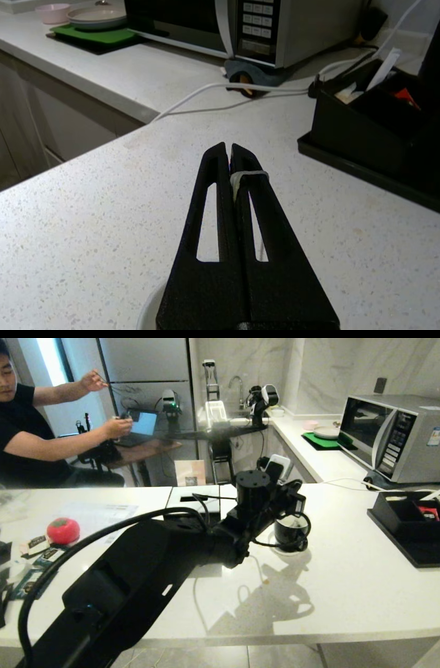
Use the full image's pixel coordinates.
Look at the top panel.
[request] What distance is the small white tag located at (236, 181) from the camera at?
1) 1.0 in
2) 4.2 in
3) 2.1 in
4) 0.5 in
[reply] 2) 4.2 in
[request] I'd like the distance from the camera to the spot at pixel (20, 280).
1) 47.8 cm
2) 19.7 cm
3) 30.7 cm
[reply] 3) 30.7 cm
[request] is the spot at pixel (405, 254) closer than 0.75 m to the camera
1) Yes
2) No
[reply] 1) Yes
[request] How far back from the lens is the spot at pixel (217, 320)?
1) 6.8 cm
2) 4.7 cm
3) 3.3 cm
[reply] 1) 6.8 cm
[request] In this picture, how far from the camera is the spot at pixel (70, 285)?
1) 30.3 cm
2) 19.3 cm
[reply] 1) 30.3 cm
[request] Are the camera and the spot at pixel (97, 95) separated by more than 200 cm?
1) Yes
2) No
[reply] 2) No
